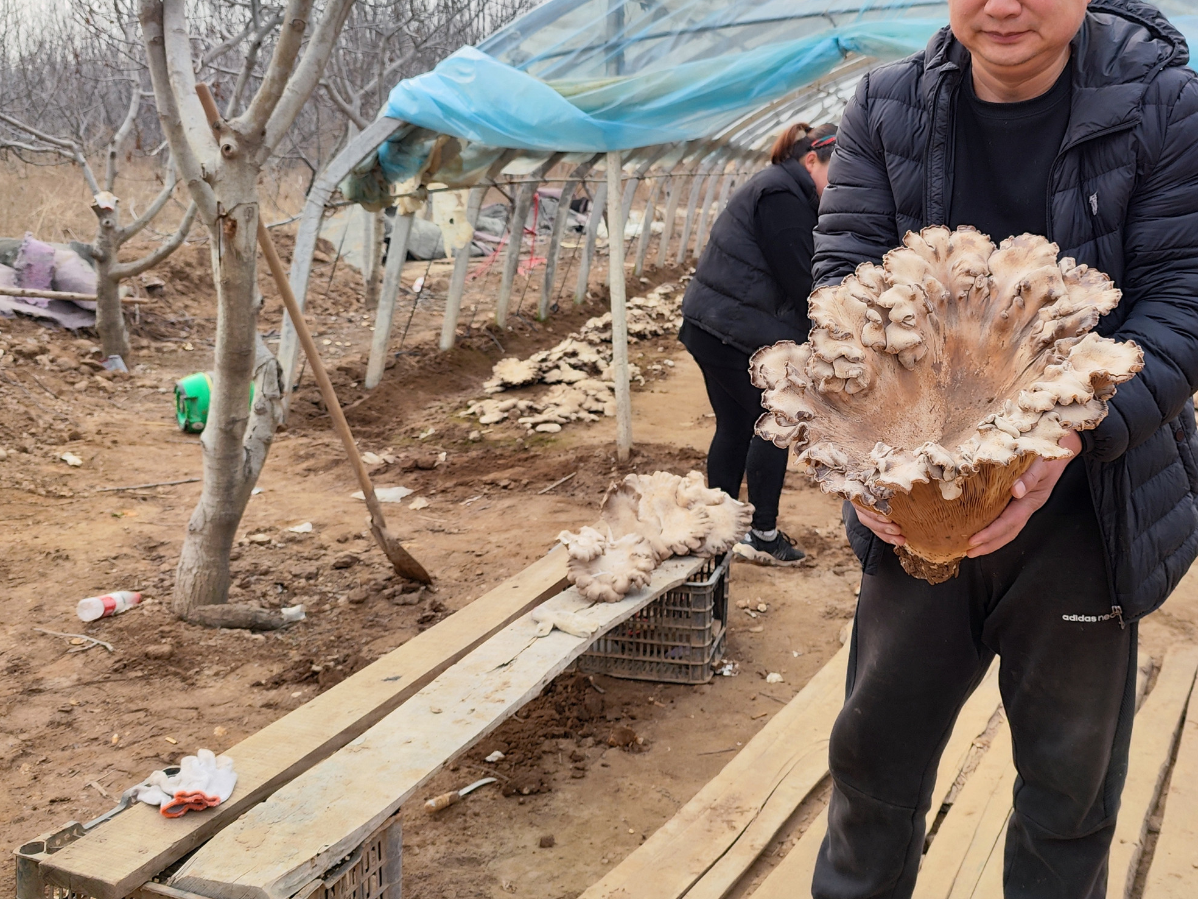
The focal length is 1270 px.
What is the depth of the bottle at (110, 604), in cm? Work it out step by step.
Opposite edges: (76, 613), (143, 596)
Real size ≈ 20.7 cm
Size in pixels = √((143 − 76)² + (613 − 596)²) = 69 px
Distance from the camera = focal length × real size / size in pixels = 1270 × 20.7 / 69 = 381.0 cm
